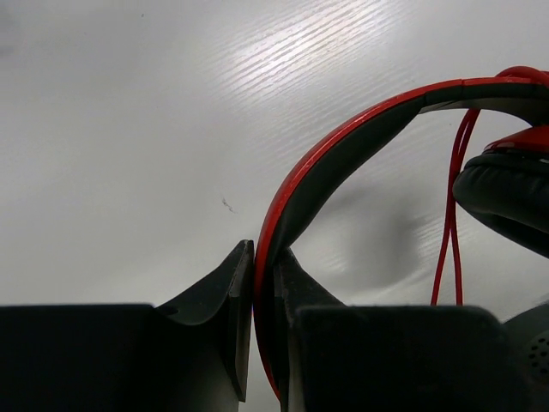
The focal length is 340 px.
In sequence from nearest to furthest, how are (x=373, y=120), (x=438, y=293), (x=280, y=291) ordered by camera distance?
1. (x=280, y=291)
2. (x=373, y=120)
3. (x=438, y=293)

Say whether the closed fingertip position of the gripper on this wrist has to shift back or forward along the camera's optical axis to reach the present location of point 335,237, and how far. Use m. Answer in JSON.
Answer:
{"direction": "forward", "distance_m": 0.112}

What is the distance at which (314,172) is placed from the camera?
11.9cm

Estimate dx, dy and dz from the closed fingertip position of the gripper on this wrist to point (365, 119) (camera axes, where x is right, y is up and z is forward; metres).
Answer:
(0.037, 0.049, -0.030)

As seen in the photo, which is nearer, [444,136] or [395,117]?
[395,117]

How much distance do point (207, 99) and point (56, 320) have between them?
0.772ft

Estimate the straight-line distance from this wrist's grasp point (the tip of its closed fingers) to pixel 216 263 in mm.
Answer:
121

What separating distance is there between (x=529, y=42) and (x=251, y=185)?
235 mm

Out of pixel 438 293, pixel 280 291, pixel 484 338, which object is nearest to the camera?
pixel 484 338

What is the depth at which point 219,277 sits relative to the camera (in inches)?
3.89

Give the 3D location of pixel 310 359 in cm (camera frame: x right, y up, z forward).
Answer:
(0.3, -1.4, 3.1)

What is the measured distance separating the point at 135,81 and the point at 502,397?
0.271 m

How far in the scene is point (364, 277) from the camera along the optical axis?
266mm

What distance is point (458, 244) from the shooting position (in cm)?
26.5

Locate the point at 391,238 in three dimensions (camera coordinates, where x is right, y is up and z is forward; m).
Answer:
(0.090, -0.021, 0.263)

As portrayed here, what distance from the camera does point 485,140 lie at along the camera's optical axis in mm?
256

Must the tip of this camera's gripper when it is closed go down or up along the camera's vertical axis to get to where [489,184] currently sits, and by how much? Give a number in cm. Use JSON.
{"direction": "up", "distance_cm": 2.7}

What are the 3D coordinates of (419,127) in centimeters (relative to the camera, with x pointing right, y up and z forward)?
(10.8, 6.3, 25.4)

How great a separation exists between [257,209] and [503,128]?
0.653ft

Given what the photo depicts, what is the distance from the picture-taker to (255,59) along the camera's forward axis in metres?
0.245

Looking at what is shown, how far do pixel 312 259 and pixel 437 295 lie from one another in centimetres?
10.7

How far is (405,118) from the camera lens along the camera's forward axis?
12.1cm

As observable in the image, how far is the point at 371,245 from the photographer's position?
0.864 ft

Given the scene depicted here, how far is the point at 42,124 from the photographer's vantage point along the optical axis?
244mm

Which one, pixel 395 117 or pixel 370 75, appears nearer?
pixel 395 117

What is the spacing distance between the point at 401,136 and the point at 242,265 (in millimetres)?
194

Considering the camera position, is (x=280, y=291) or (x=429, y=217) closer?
(x=280, y=291)
